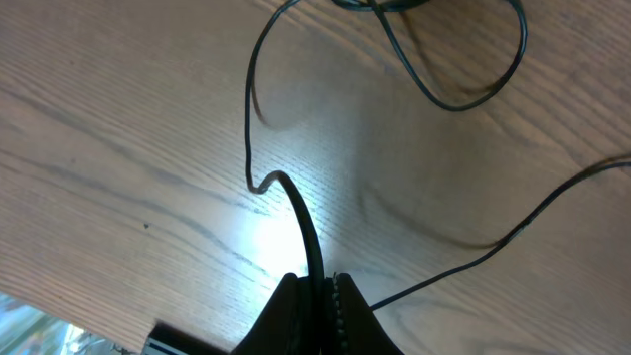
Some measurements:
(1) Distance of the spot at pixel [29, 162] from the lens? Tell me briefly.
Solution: In this image, the depth of the spot at pixel [29, 162] is roughly 36.7 centimeters.
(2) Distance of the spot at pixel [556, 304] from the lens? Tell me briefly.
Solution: In this image, the depth of the spot at pixel [556, 304] is roughly 35.1 centimeters.
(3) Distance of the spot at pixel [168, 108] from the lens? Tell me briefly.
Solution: In this image, the depth of the spot at pixel [168, 108] is roughly 33.4 centimeters.
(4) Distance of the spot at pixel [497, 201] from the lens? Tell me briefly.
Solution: In this image, the depth of the spot at pixel [497, 201] is roughly 32.6 centimeters.
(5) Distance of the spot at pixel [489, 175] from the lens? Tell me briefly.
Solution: In this image, the depth of the spot at pixel [489, 175] is roughly 32.0 centimeters.
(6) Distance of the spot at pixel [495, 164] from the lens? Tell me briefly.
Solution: In this image, the depth of the spot at pixel [495, 164] is roughly 31.7 centimeters.
